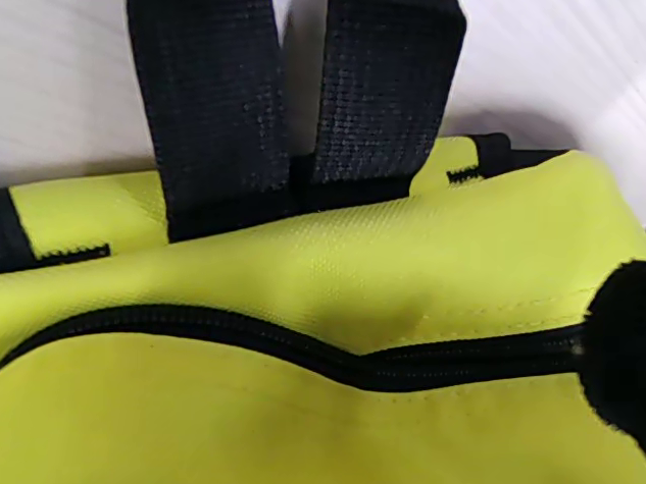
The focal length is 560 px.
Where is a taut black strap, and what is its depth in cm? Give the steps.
Position in the image: (204, 40)
Endpoints: (144, 96), (463, 32)
Apparent size = sqrt((463 - 144)^2 + (96 - 32)^2) = 325 px
True size: about 5.6 cm
Depth = focal length * true size / apparent size = 560 * 5.6 / 325 = 9.6 cm
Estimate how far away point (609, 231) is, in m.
0.132
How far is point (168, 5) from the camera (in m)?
0.086
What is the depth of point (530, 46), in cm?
13.4
